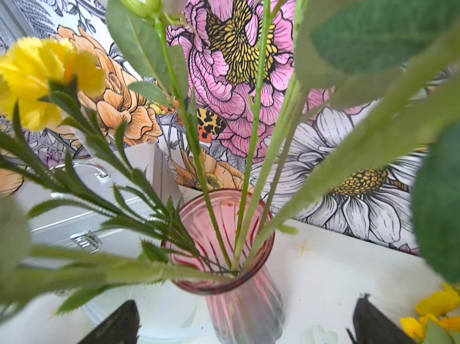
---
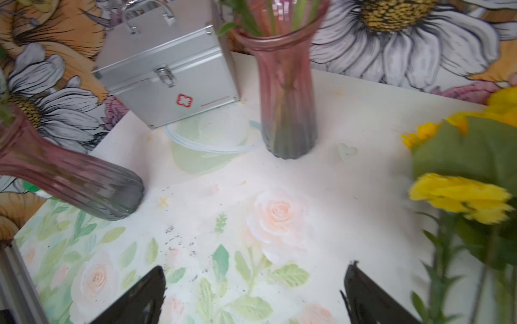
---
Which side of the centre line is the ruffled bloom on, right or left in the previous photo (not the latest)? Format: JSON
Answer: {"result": "left"}
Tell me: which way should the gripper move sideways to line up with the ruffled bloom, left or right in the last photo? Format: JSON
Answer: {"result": "right"}
